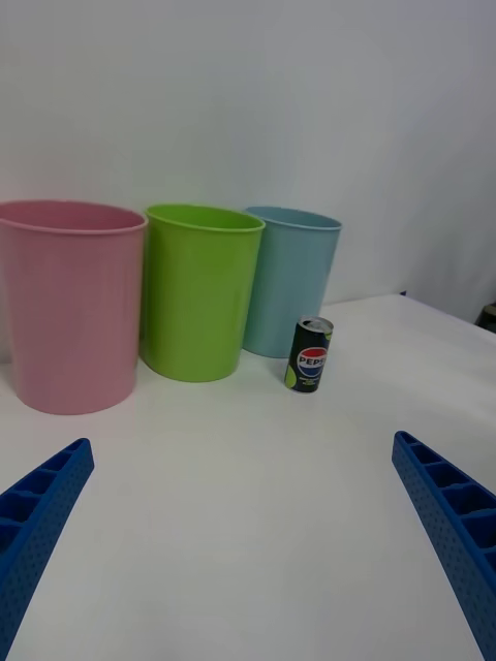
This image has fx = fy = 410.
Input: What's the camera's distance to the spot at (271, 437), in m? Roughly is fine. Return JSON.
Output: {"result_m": 0.47}
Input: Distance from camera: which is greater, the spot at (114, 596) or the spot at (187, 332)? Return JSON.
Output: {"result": "spot at (187, 332)"}
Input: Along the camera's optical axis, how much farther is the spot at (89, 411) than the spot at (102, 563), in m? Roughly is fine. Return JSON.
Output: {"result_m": 0.15}
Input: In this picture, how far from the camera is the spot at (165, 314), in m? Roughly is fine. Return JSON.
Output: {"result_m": 0.52}
